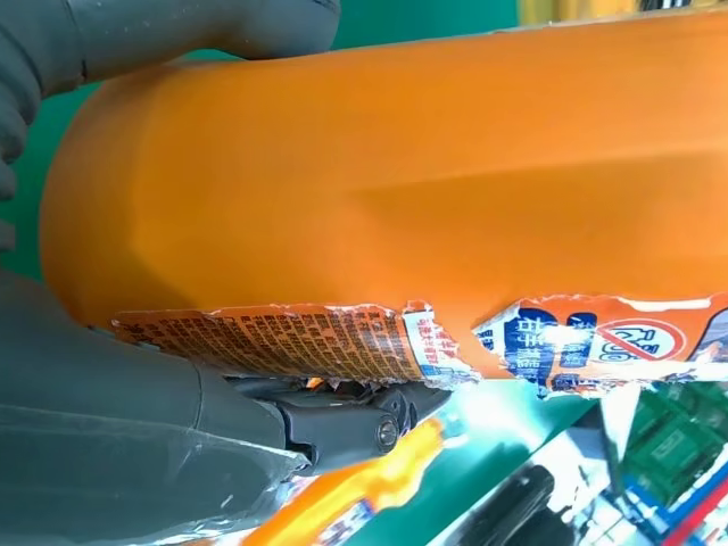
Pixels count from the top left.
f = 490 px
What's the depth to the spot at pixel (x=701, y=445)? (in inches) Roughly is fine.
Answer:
About 90 inches
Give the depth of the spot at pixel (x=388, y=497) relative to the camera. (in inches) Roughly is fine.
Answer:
About 17 inches
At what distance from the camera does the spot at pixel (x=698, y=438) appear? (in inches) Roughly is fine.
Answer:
About 91 inches
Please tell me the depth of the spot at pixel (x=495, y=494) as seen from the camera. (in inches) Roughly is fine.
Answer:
About 30 inches
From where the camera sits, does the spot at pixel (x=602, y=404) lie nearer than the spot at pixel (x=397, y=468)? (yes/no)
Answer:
No
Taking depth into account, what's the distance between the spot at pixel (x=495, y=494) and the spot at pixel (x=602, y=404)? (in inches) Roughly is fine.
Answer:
About 9 inches
